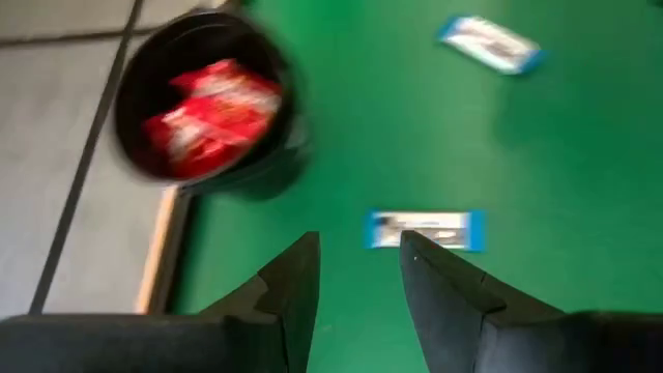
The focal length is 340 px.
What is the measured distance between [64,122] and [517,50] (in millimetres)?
2118

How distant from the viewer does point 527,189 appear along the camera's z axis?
273 millimetres

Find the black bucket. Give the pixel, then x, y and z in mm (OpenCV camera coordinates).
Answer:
(208, 104), at (-92, -63, 246)

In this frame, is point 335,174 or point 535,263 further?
point 335,174

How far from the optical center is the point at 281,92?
0.734 feet

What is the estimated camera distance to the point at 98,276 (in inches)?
55.11

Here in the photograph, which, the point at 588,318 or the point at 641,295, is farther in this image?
the point at 641,295

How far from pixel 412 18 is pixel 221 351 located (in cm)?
38.0

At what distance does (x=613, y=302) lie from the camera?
238 mm

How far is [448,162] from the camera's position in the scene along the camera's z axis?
0.296m

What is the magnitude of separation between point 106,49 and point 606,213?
226.0 cm

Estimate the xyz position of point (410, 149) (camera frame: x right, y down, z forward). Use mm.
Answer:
(70, -36, 308)

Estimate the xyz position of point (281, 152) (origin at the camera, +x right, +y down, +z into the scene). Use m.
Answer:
(-0.039, -0.027, 0.248)

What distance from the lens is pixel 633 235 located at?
0.806 ft

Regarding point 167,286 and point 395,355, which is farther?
point 167,286

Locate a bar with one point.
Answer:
(428, 230)

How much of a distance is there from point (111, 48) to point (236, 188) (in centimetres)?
205.1

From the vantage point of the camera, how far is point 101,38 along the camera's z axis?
6.040ft

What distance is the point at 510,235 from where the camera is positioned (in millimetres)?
267
